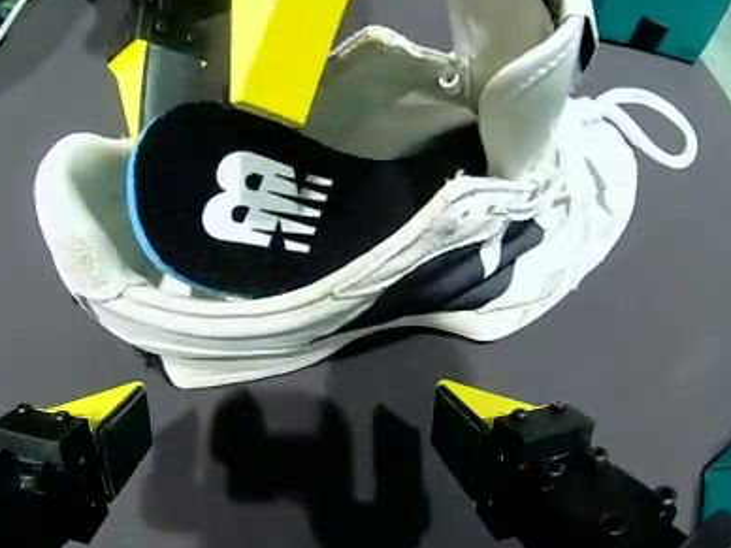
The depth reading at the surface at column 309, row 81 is 0.082m.
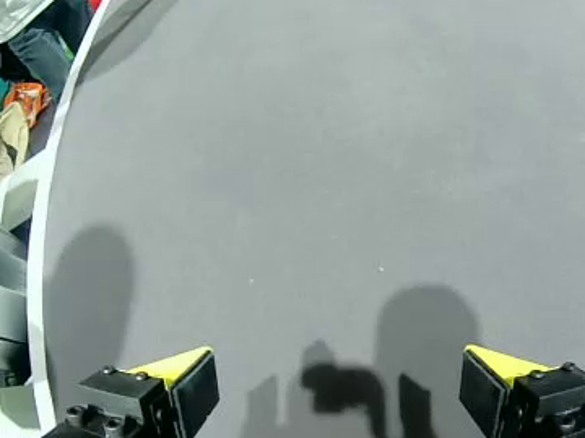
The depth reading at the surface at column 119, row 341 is 0.265m.
